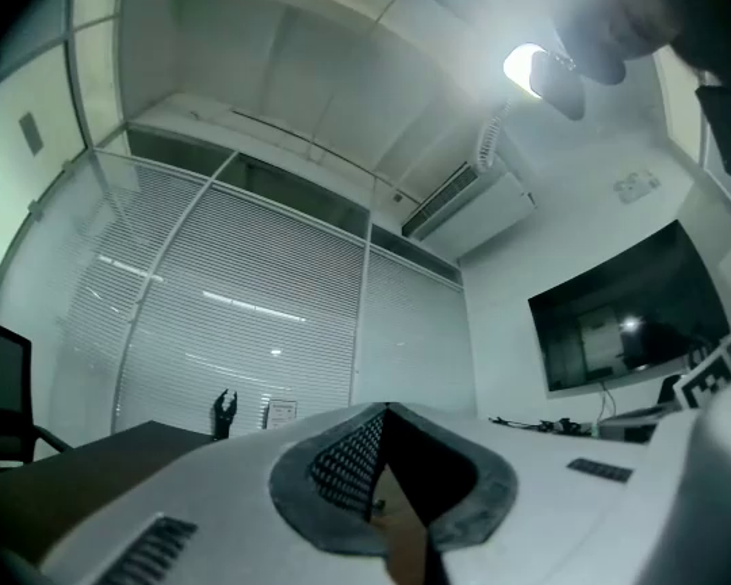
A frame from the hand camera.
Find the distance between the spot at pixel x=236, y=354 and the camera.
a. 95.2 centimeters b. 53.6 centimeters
a
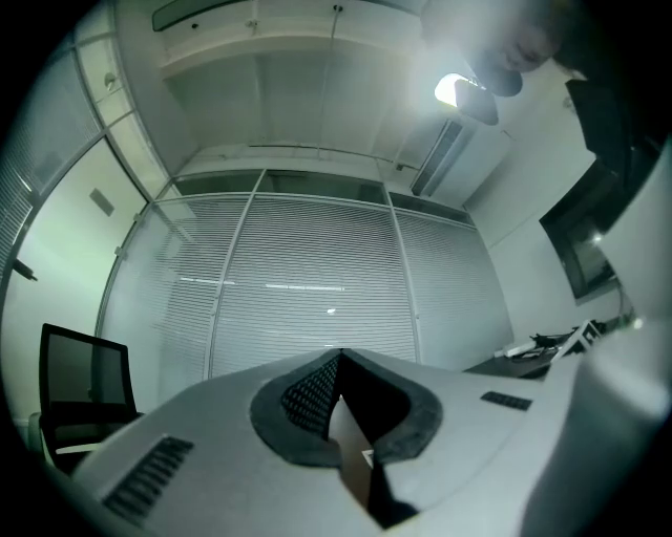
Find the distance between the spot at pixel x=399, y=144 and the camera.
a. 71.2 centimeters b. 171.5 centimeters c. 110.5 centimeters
b
